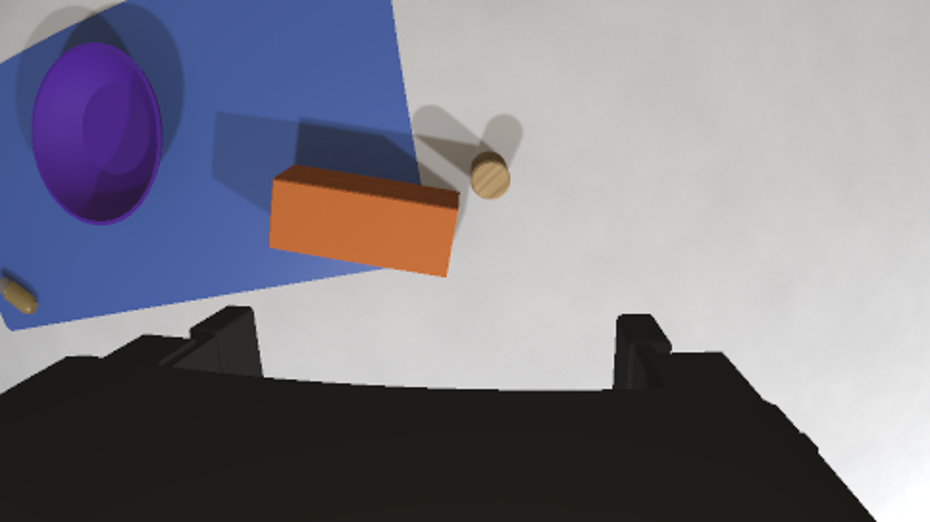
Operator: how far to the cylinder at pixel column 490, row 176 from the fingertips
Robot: 21.2 cm.
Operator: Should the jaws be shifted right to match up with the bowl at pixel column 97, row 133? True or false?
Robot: False.
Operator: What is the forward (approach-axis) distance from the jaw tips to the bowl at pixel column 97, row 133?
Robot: 20.3 cm.
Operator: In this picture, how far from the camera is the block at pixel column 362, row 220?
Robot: 30.5 cm.
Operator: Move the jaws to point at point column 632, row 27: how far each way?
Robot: Right 8.9 cm, then up 12.5 cm.
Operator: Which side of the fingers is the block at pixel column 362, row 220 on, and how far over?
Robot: Left 7.6 cm.
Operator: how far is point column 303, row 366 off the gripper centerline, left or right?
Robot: Left 15.3 cm.
